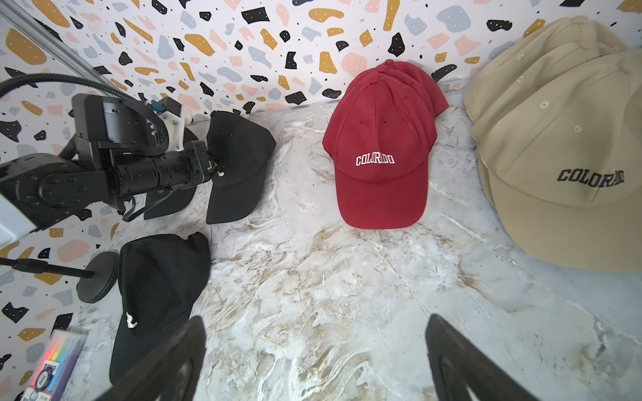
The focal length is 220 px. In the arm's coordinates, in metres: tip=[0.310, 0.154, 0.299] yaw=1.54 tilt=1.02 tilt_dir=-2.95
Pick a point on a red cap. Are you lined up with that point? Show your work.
Red cap: pixel (380, 137)
Spot straight below the gripper: (381, 335)
Offset right in the image: about 0.041 m
Offset up in the image: about 0.265 m
Image right, in the arm's axes = (cos(yaw), sin(yaw)) = (cos(1.54), sin(1.54)) = (0.031, 1.000)
Image up, in the arm's axes = (-sin(yaw), cos(yaw)) = (-1.000, 0.031)
Move = offset right * image right + offset up * image up = 0.041 * (0.031, 1.000) + 0.265 * (-1.000, 0.031) = (-0.264, 0.049) m
Target = tip + move = (0.310, 0.154) + (-0.264, 0.049) = (0.046, 0.203) m
Length of the move = sqrt((-0.264)^2 + 0.049^2) = 0.269 m
Lined up (within 0.02 m)? 0.269 >= 0.02, so no
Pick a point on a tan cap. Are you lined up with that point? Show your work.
Tan cap: pixel (560, 153)
Spot straight below the gripper: (381, 335)
Offset right in the image: about 0.257 m
Offset up in the image: about 0.192 m
Image right, in the arm's axes = (cos(yaw), sin(yaw)) = (cos(1.54), sin(1.54)) = (0.031, 1.000)
Image up, in the arm's axes = (-sin(yaw), cos(yaw)) = (-1.000, 0.031)
Move = offset right * image right + offset up * image up = 0.257 * (0.031, 1.000) + 0.192 * (-1.000, 0.031) = (-0.184, 0.263) m
Target = tip + move = (0.310, 0.154) + (-0.184, 0.263) = (0.126, 0.417) m
Length of the move = sqrt((-0.184)^2 + 0.263^2) = 0.321 m
Lined up (within 0.02 m)? 0.321 >= 0.02, so no
